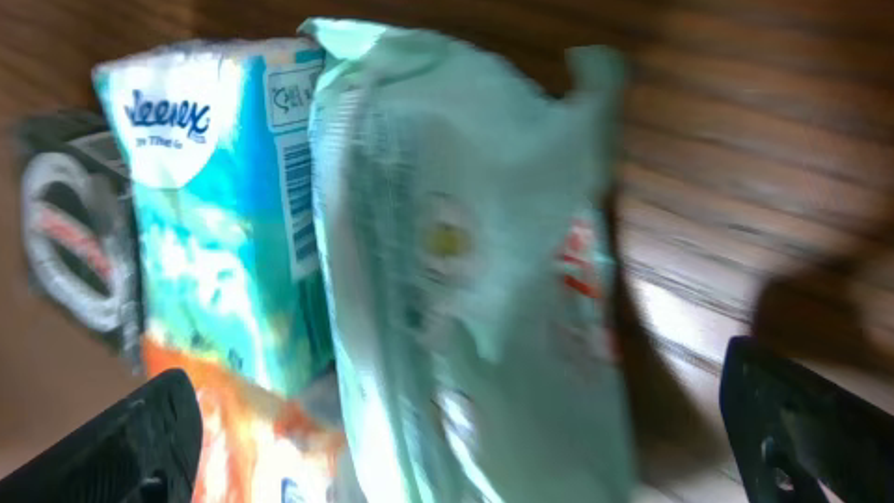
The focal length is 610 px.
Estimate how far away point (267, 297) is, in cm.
12.5
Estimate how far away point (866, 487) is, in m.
0.063
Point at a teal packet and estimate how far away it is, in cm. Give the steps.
Position in the image: (464, 161)
Edges: (325, 273), (611, 266)
Span in pixels = sqrt((611 - 325)**2 + (273 - 266)**2) = 286 px
Actual span ~ 5.2 cm
Depth = focal length * actual span / span in pixels = 610 * 5.2 / 286 = 11.1 cm
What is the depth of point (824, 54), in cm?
8.5
